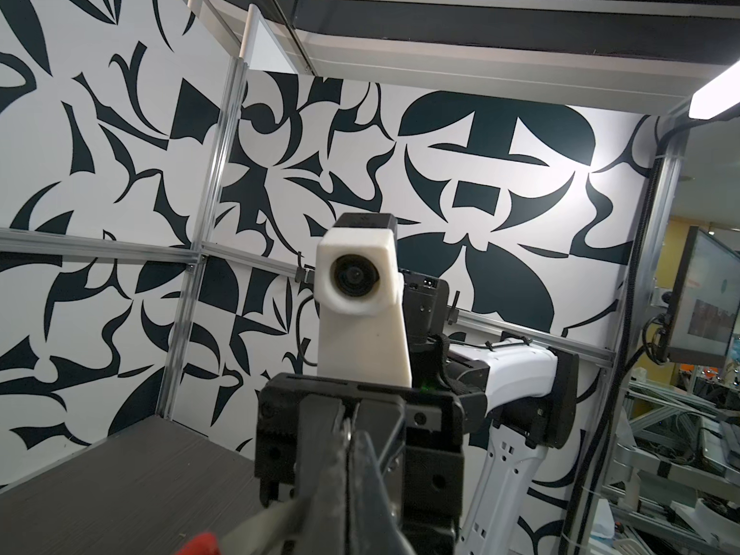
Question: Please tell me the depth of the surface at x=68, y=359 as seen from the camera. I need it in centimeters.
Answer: approx. 61.1cm

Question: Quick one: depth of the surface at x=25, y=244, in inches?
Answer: approx. 18.6in

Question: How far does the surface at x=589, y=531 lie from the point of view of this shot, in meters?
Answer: approx. 0.695m

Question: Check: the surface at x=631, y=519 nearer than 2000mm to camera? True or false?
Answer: true

